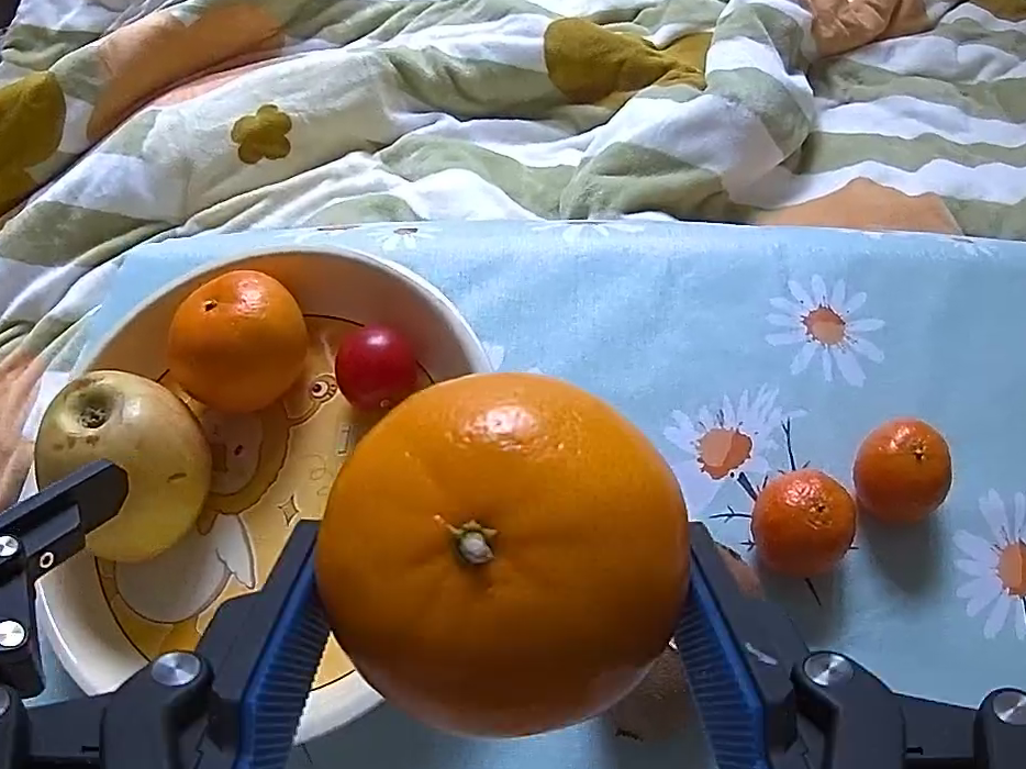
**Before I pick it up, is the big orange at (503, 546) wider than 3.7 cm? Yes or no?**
Yes

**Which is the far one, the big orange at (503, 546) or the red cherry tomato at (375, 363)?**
The red cherry tomato

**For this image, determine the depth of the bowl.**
22.2 cm

